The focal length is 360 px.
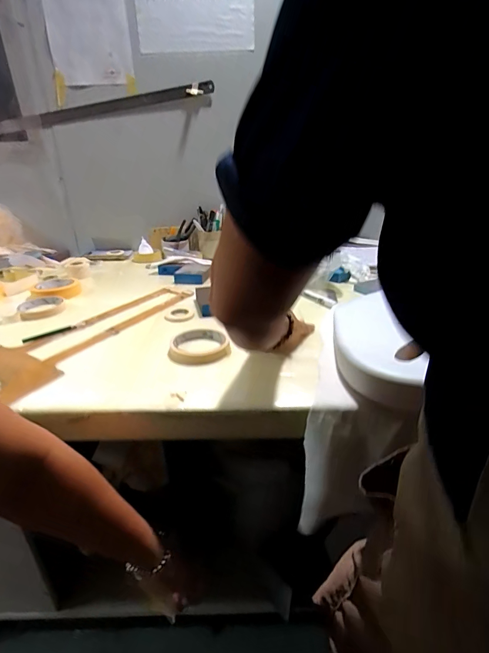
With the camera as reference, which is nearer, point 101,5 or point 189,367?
point 189,367

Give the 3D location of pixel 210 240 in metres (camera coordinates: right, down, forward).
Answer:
(-0.098, -0.249, 1.060)

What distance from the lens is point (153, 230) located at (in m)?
1.110

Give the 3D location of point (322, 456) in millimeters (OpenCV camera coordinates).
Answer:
(94, 156, 438)

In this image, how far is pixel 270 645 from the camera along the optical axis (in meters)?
0.830

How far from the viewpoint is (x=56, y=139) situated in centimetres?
104.1

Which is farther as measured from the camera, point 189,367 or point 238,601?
point 238,601

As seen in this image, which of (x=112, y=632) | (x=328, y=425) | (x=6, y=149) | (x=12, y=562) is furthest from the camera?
(x=6, y=149)

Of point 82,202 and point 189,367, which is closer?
point 189,367

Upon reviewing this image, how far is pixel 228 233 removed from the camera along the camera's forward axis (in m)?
0.256

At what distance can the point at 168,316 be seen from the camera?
26.49 inches

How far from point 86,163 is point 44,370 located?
836 mm

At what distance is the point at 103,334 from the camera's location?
23.92 inches

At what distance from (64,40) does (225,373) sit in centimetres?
104.1

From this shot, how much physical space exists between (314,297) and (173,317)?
0.279 meters

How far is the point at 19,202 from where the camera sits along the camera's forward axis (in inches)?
46.01

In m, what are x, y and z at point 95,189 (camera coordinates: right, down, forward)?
(-0.464, -0.427, 1.135)

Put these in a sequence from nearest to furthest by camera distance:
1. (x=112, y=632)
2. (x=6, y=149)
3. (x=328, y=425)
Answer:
(x=328, y=425) → (x=112, y=632) → (x=6, y=149)

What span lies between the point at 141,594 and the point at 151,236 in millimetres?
913

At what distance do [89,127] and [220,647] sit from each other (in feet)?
4.537

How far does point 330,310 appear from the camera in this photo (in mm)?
694

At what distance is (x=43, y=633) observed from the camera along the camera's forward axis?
83.8 cm

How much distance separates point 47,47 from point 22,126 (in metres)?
0.214
